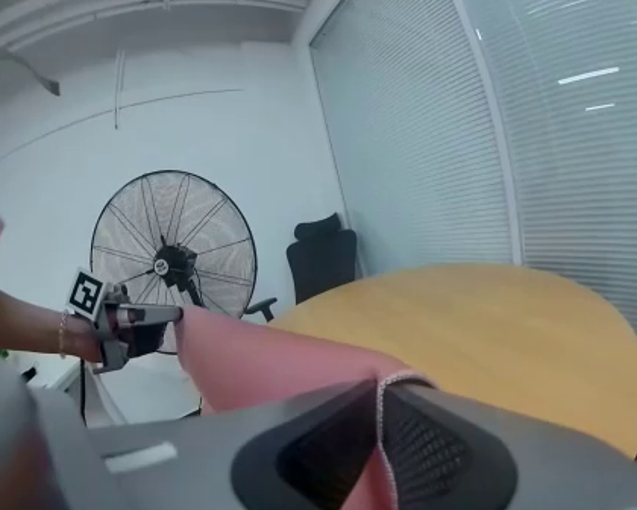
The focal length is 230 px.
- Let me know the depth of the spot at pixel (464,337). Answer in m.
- Estimated at 0.375 meters.
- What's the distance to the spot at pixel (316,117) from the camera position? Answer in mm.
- 1603 millimeters.
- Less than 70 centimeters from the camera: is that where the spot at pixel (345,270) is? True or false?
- False.
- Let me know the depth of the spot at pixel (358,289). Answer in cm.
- 90.1 centimeters, roughly.
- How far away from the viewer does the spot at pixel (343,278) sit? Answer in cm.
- 149.8 centimeters from the camera.
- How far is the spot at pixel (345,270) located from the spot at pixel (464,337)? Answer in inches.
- Best guess: 44.6 inches.
